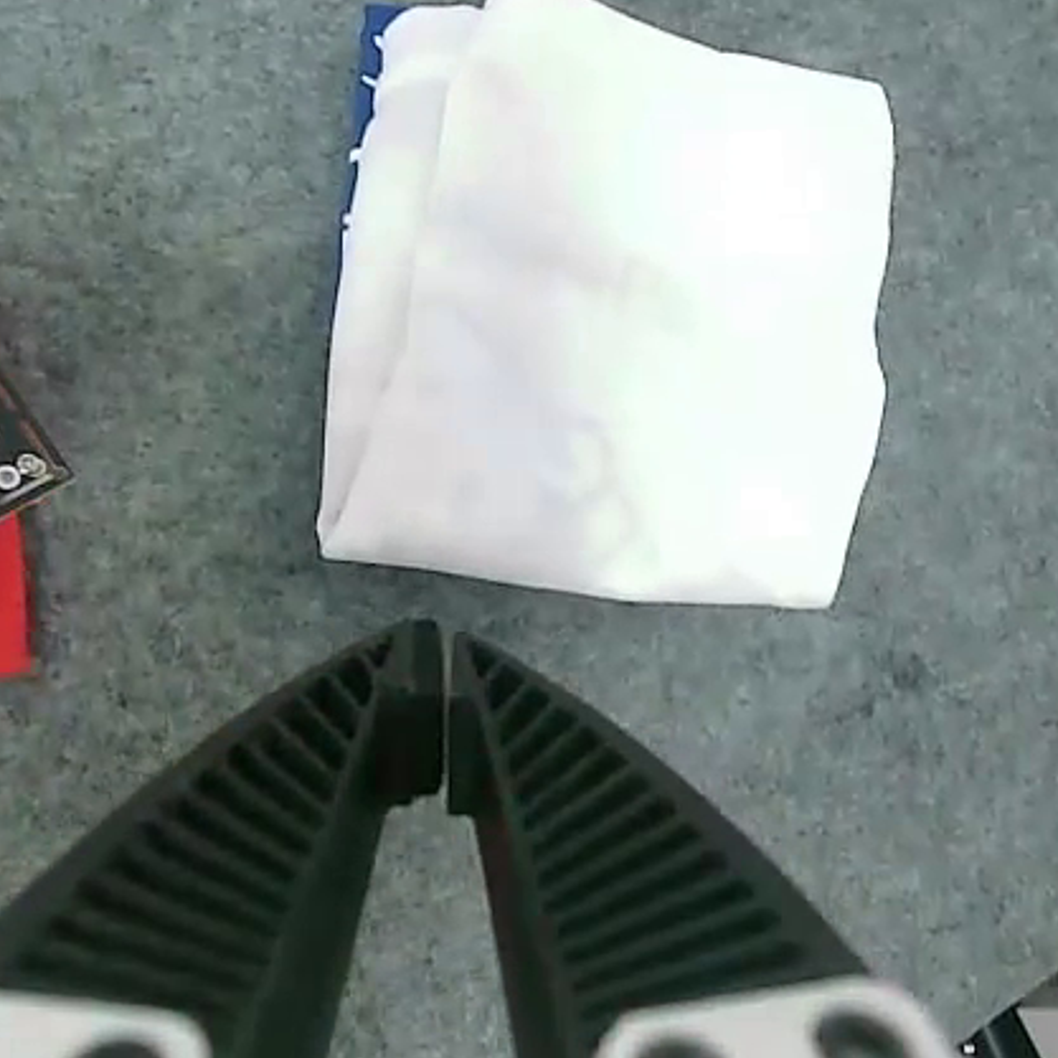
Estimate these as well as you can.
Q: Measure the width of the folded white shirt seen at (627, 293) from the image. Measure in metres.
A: around 0.152 metres
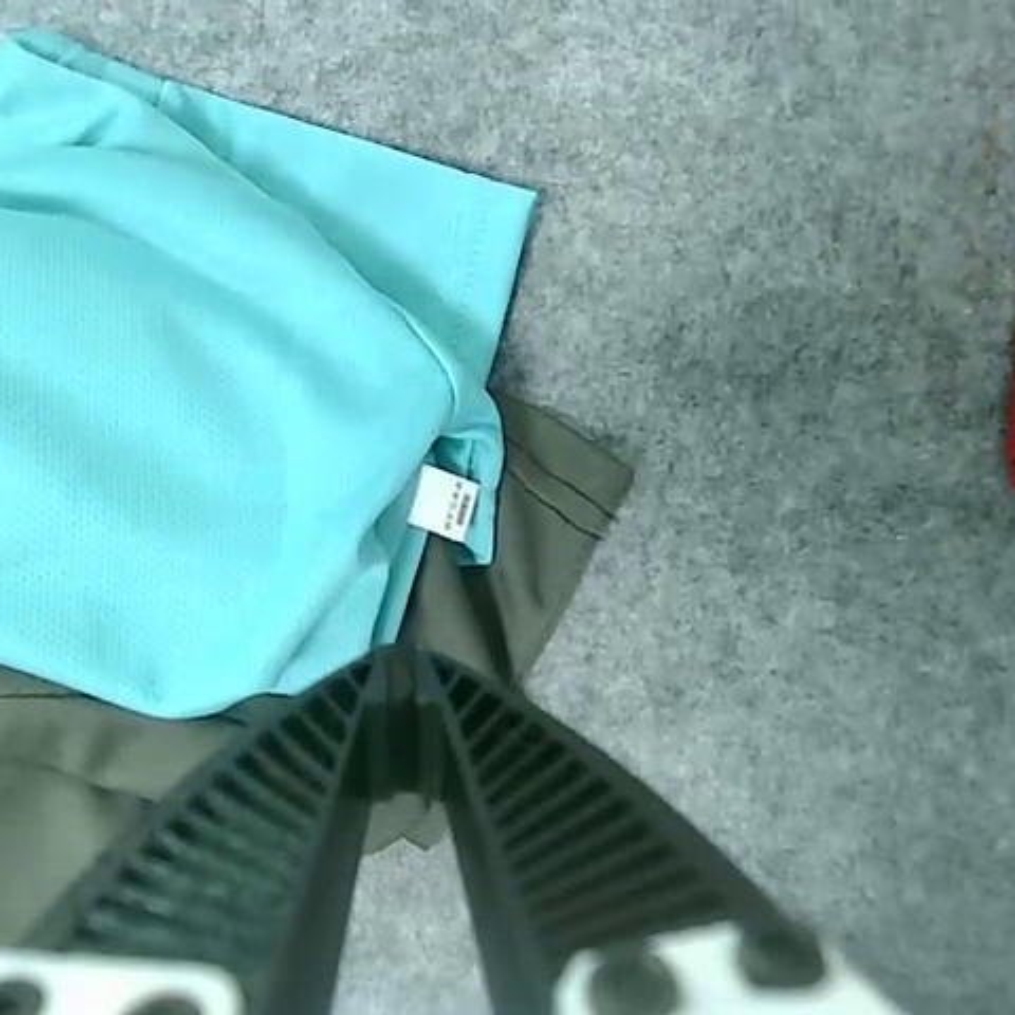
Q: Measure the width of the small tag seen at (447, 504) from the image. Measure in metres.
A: around 0.013 metres
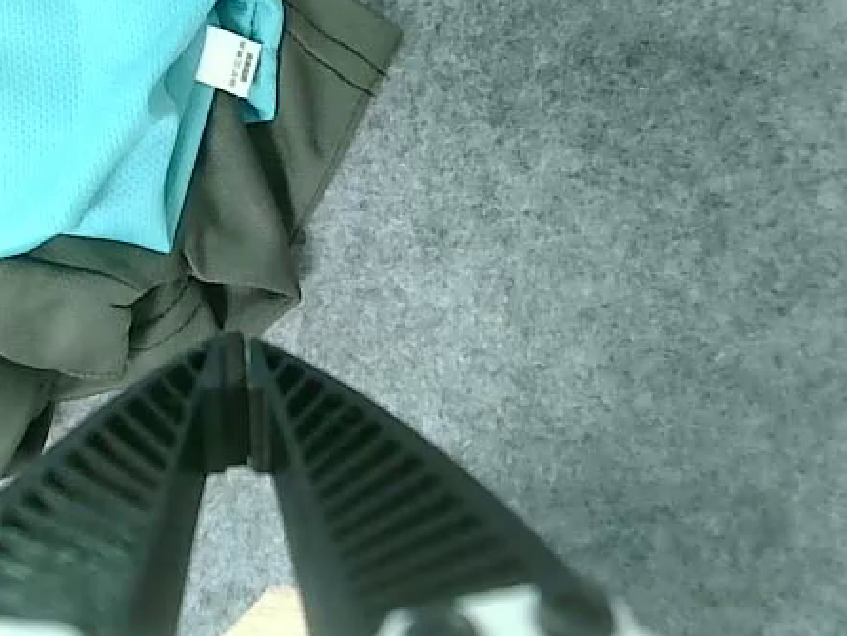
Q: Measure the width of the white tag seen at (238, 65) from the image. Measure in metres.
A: around 0.013 metres
